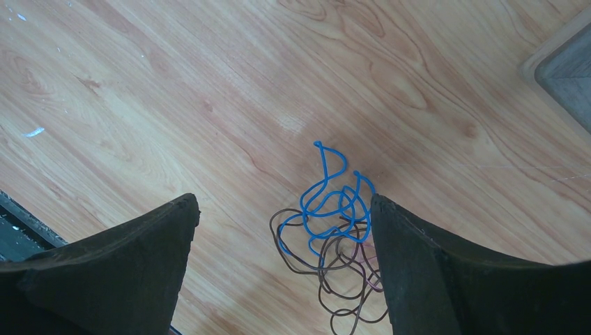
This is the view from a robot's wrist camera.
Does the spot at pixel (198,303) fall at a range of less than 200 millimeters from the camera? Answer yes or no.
no
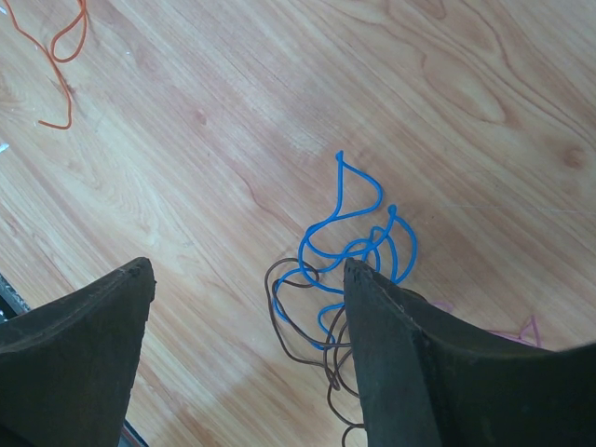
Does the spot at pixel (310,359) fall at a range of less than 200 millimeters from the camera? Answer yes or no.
no
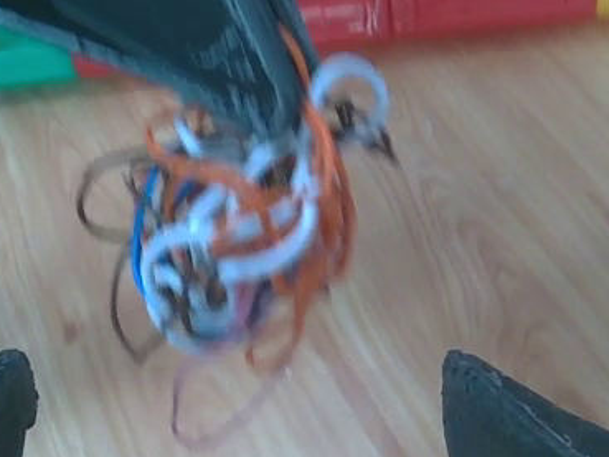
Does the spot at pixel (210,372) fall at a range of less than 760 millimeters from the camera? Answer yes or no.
yes
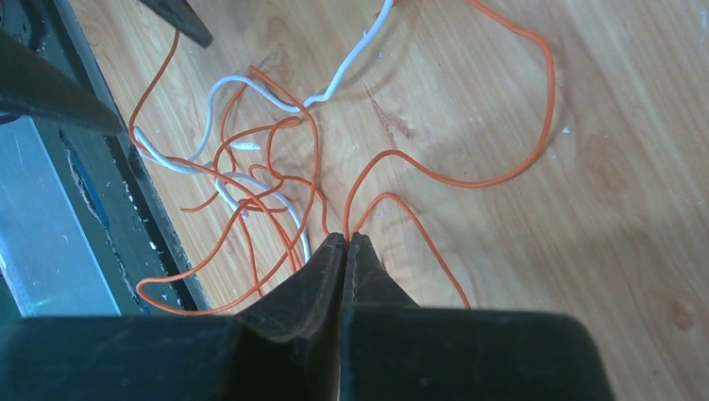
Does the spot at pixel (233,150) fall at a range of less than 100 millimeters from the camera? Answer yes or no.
no
